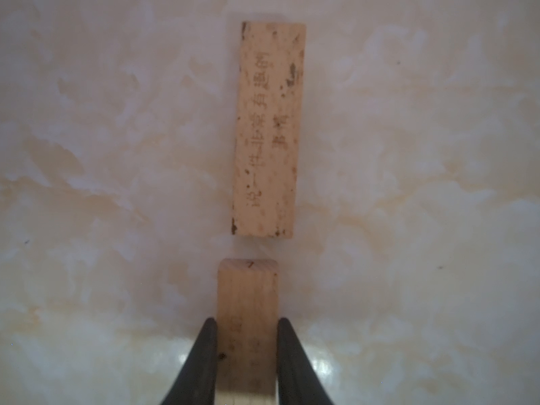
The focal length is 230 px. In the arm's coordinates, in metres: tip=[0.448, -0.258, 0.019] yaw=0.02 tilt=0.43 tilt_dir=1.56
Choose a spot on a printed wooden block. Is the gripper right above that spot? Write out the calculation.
Printed wooden block: pixel (266, 129)
Going straight down, the gripper lands at: (247, 329)
Error right in the picture ≈ 0.008 m
Error up in the picture ≈ 0.076 m
Picture right, in the arm's axes = (cos(yaw), sin(yaw)) = (cos(0.02), sin(0.02)) = (1.000, 0.020)
Picture up, in the arm's axes = (-sin(yaw), cos(yaw)) = (-0.020, 1.000)
Move = error right × picture right + error up × picture up = 0.008 × (1.000, 0.020) + 0.076 × (-0.020, 1.000) = (0.006, 0.076) m
New position = tip + move = (0.448, -0.258) + (0.006, 0.076) = (0.454, -0.182) m
Length of the move = √(0.006² + 0.076²) = 0.076 m
Lined up (within 0.02 m)? 0.076 ≥ 0.02, so no
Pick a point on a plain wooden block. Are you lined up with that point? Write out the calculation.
Plain wooden block: pixel (248, 291)
Going straight down, the gripper lands at: (247, 329)
Error right in the picture ≈ 0.000 m
Error up in the picture ≈ 0.020 m
Picture right, in the arm's axes = (cos(yaw), sin(yaw)) = (cos(0.02), sin(0.02)) = (1.000, 0.020)
Picture up, in the arm's axes = (-sin(yaw), cos(yaw)) = (-0.020, 1.000)
Move = error right × picture right + error up × picture up = 0.000 × (1.000, 0.020) + 0.020 × (-0.020, 1.000) = (0.000, 0.020) m
New position = tip + move = (0.448, -0.258) + (0.000, 0.020) = (0.448, -0.238) m
Length of the move = √(0.000² + 0.020²) = 0.02000 m
Lined up (within 0.02 m)? 0.02000 ≥ 0.02, so no
